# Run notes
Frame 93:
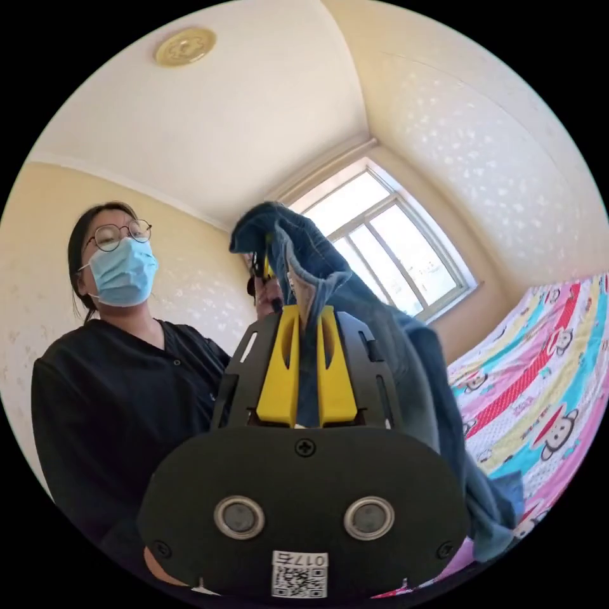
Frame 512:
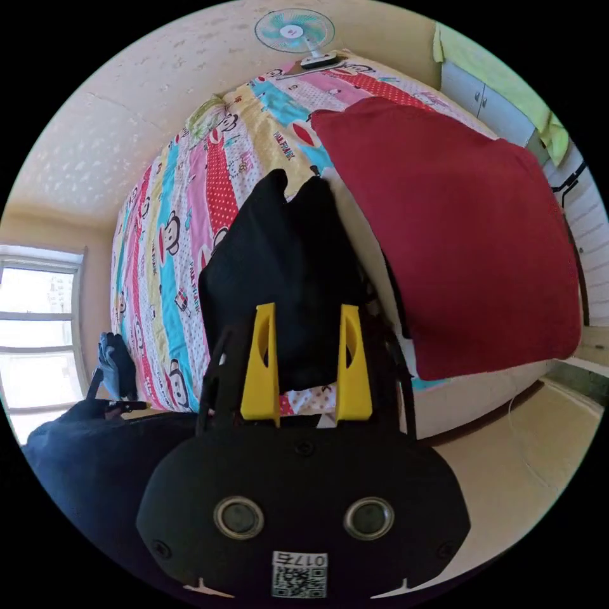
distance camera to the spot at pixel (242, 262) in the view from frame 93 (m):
1.99
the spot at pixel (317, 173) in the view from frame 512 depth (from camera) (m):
0.29
